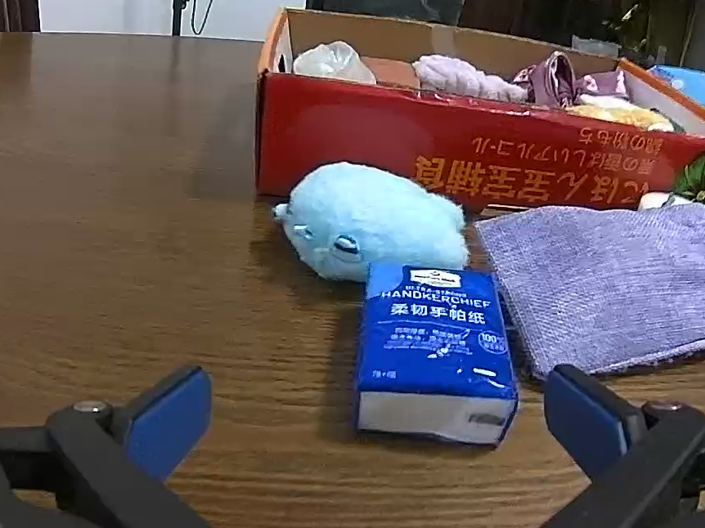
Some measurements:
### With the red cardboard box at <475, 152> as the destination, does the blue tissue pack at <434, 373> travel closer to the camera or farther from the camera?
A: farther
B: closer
A

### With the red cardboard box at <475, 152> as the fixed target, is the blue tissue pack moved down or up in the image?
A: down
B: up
B

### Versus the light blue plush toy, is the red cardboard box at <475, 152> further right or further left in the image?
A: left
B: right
B

